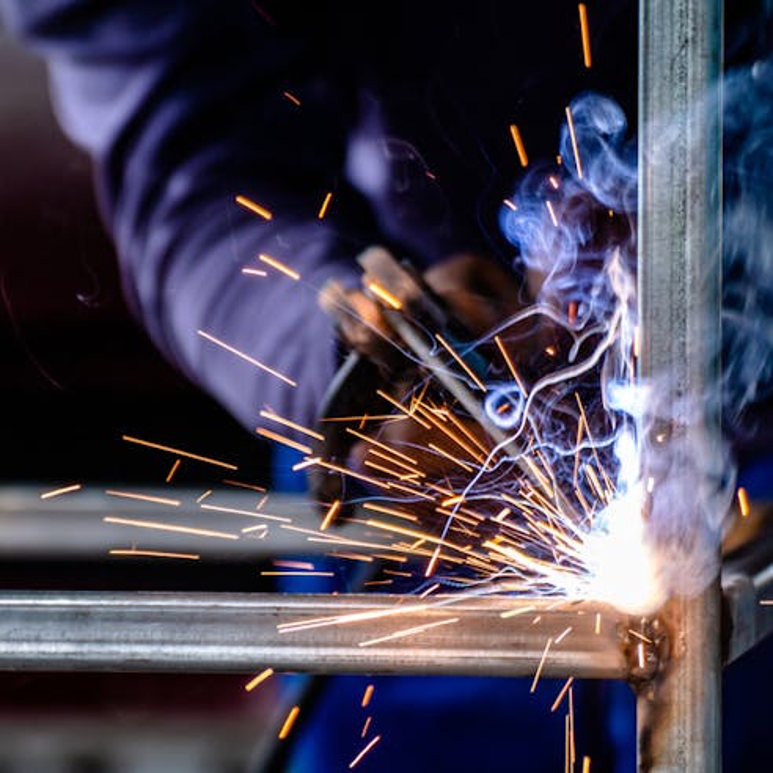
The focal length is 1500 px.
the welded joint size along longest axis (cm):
3.7
